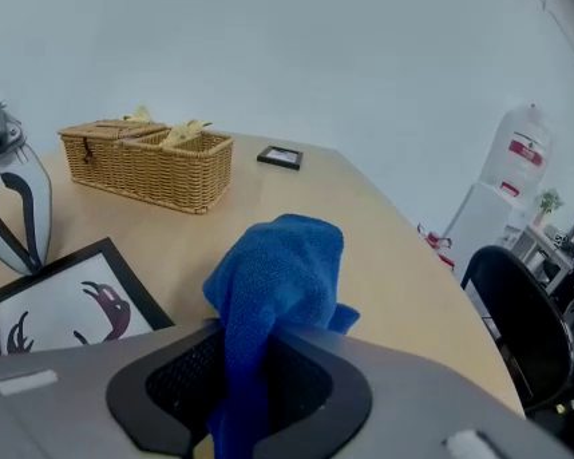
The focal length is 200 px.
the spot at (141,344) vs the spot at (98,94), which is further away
spot at (98,94)

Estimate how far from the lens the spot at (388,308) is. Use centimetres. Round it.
20

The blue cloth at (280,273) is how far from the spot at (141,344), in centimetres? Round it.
7

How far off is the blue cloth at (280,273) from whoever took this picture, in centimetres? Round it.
10

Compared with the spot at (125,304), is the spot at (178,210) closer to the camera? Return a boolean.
False

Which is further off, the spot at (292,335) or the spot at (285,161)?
spot at (285,161)

